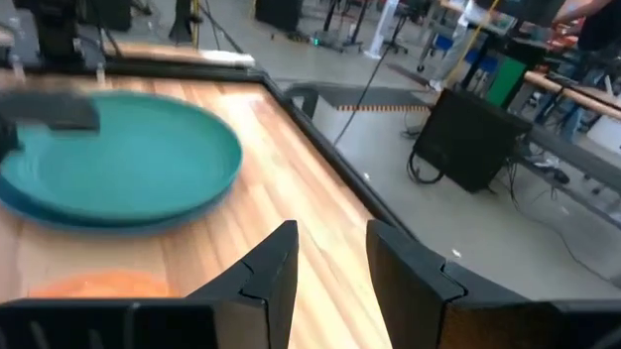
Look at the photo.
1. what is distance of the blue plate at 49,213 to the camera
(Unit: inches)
It's about 11.3 inches away.
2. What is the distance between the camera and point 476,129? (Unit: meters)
2.109 meters.
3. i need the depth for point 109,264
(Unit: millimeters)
Point 109,264 sits about 285 millimeters away.
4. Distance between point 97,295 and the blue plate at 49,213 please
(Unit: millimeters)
Roughly 94 millimeters in a straight line.
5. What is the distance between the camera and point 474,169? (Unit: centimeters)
Point 474,169 sits about 219.6 centimeters away.
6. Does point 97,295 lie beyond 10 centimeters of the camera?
Yep
